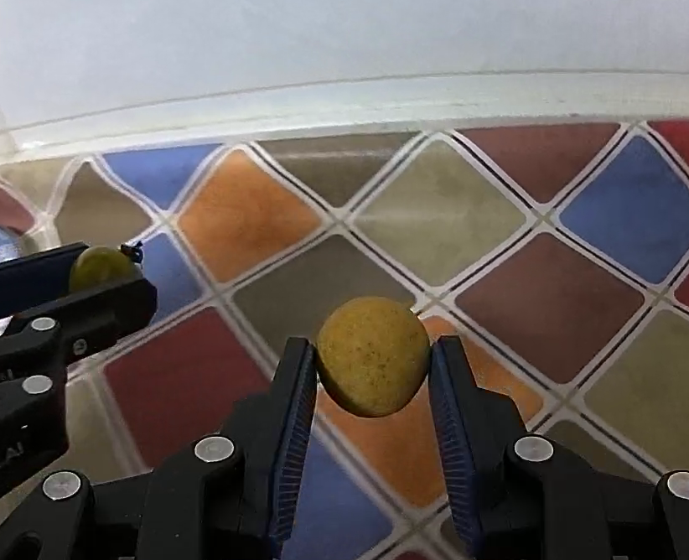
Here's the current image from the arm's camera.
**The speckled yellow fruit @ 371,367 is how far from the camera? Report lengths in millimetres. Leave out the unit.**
114

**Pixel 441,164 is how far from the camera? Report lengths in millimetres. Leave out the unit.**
255

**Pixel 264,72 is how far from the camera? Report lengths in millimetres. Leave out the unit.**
272

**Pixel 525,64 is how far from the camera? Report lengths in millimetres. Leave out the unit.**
250

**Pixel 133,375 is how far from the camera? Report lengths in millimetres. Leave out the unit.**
231

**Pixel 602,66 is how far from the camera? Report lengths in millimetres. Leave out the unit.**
243

